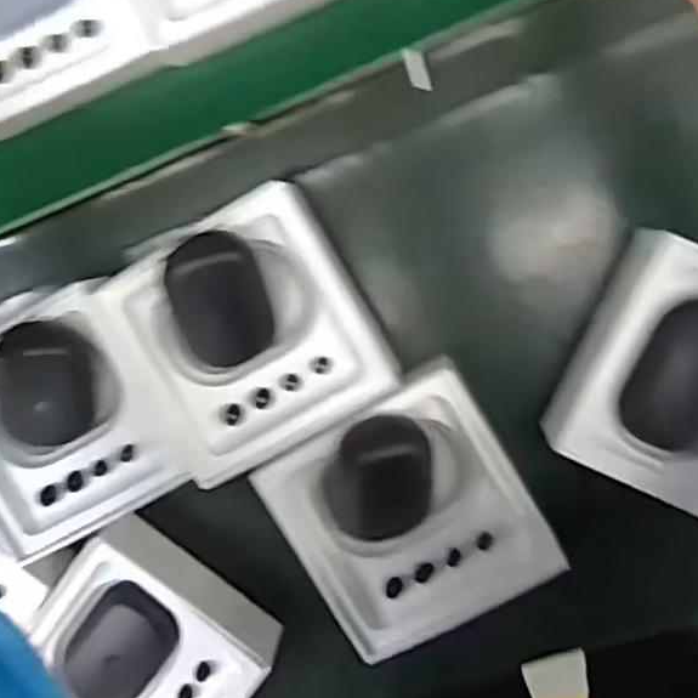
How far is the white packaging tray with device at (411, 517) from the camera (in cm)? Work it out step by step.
Edges: (354, 418), (473, 619)
Real size ≈ 13.8 cm
Apparent size = √((473 - 354)² + (619 - 418)²) = 234 px
Focal length ≈ 750 px
Distance from the camera = focal length · real size / apparent size = 750 · 13.8 / 234 = 44.2 cm
